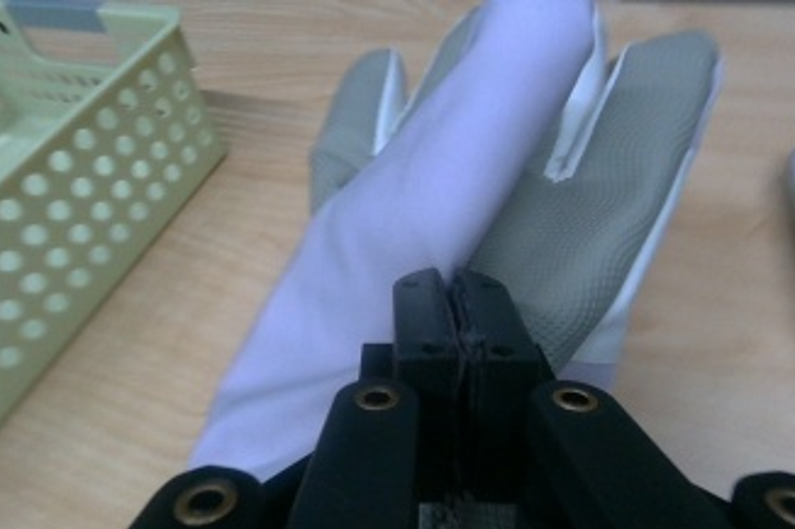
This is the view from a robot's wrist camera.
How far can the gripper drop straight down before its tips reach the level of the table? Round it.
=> 10 centimeters
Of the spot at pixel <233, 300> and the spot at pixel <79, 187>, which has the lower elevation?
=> The spot at pixel <233, 300>
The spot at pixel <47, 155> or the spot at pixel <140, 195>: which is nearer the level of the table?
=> The spot at pixel <140, 195>
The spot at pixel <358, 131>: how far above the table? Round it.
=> 7 centimeters
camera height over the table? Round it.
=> 19 centimeters
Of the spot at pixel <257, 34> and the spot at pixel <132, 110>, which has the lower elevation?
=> The spot at pixel <257, 34>
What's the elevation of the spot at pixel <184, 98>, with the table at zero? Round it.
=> 5 centimeters
